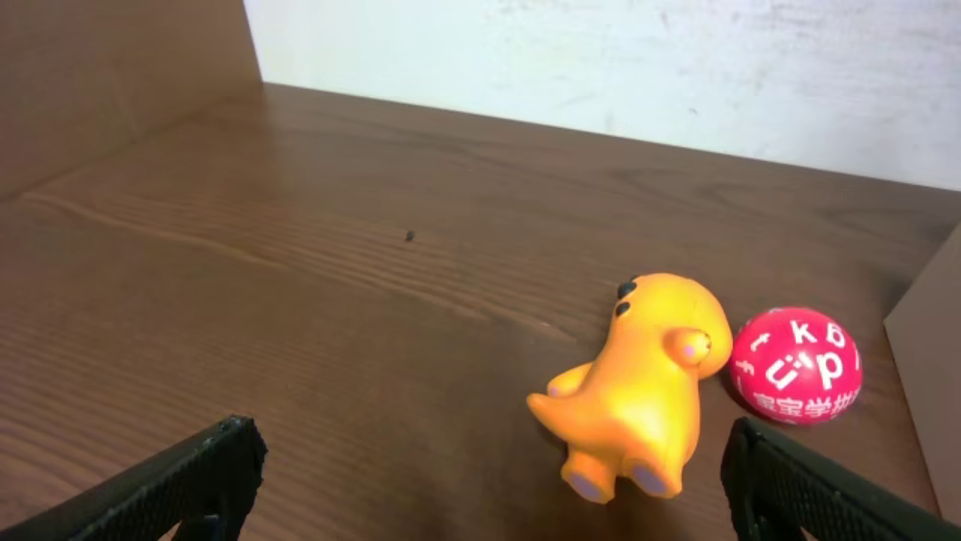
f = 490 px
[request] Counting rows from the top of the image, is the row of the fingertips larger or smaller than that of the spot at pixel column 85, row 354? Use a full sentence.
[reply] The row number is larger for the fingertips.
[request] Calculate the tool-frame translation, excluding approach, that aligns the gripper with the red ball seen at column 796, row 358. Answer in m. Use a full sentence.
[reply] The alignment correction needed for the red ball seen at column 796, row 358 in the tool frame is 0.158 meters to the right and 0.075 meters down.
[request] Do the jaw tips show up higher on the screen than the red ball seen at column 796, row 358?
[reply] No.
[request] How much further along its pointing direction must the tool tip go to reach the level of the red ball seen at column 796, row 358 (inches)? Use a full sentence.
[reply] To be level with the red ball seen at column 796, row 358, the gripper must still advance 5.2 inches.
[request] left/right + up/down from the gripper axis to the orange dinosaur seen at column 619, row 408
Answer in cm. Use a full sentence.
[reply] The sideways and vertical offset from the gripper's axis to the orange dinosaur seen at column 619, row 408 is 5.9 centimeters to the right and 7.3 centimeters down.
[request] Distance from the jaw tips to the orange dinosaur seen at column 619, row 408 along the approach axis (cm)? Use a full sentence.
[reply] The approach-axis offset between the TCP and the orange dinosaur seen at column 619, row 408 is 9.2 centimeters.
